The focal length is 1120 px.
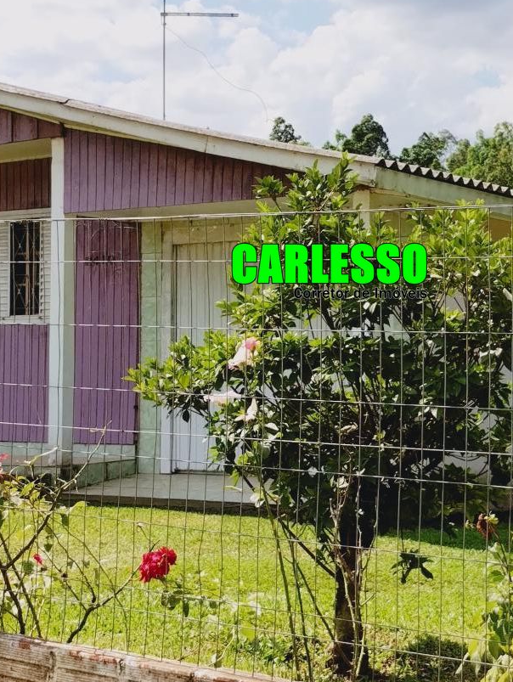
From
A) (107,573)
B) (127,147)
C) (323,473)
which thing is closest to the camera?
(323,473)

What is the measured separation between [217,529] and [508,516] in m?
2.35

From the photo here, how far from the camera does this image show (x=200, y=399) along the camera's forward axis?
5.00 metres

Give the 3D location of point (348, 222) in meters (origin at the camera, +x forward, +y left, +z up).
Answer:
(4.65, -0.39, 0.50)

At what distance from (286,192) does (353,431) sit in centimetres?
150

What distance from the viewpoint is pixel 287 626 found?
191 inches

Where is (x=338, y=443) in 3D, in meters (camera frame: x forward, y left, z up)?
(3.95, -0.29, -0.36)

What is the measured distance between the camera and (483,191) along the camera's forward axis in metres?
9.65

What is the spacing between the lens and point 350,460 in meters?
4.58

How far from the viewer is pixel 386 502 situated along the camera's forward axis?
192 inches

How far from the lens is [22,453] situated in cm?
1105

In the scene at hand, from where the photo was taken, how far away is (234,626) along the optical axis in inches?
171

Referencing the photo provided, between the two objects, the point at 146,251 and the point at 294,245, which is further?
the point at 146,251

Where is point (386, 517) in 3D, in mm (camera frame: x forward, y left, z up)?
(4862, -566, -764)

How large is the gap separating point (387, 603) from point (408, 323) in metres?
2.56

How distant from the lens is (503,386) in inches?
168

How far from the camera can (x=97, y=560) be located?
496 centimetres

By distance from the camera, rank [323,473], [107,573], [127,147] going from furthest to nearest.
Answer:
1. [127,147]
2. [107,573]
3. [323,473]

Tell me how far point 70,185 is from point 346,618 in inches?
287

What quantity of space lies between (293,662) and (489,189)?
6.27 metres

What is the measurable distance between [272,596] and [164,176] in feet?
20.9

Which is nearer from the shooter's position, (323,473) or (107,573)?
(323,473)

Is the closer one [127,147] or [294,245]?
[294,245]
